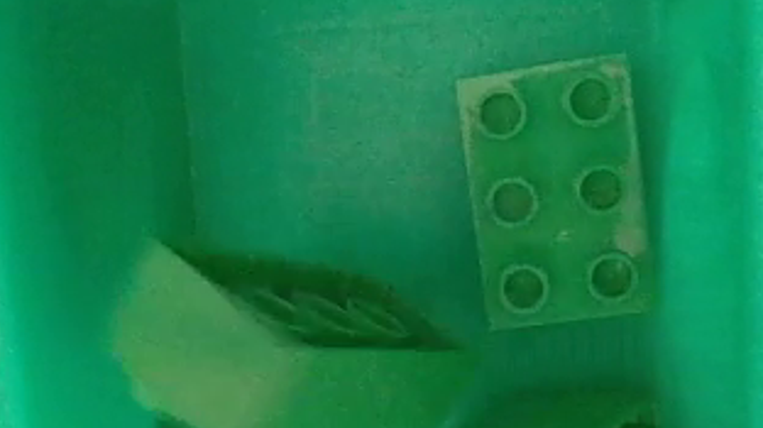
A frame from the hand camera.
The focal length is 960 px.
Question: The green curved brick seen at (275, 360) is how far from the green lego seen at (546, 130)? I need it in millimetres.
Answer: 73 millimeters

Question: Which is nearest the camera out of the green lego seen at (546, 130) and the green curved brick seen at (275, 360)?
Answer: the green curved brick

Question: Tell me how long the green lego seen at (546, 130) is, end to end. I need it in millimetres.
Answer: 47 millimeters

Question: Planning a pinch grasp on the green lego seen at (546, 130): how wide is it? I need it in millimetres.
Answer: 31 millimeters

